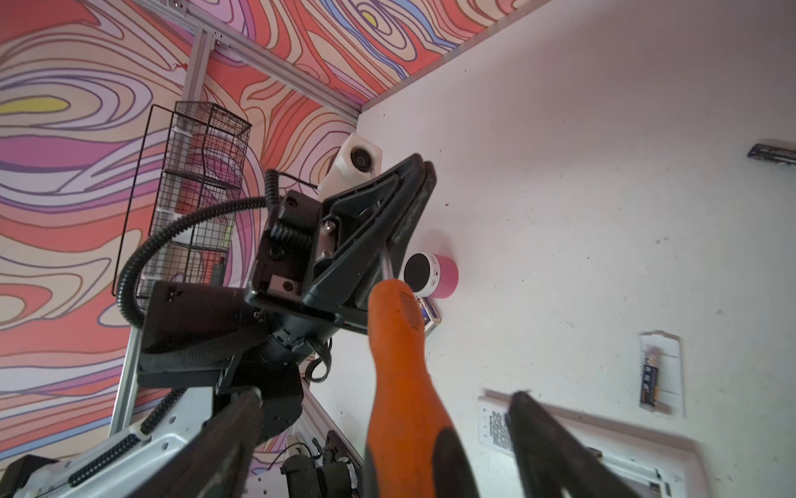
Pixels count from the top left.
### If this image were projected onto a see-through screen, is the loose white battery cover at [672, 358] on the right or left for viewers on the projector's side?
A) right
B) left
A

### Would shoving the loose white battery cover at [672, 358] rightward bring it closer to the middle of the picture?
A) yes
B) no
B

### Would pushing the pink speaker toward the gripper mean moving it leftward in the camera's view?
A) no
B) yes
B

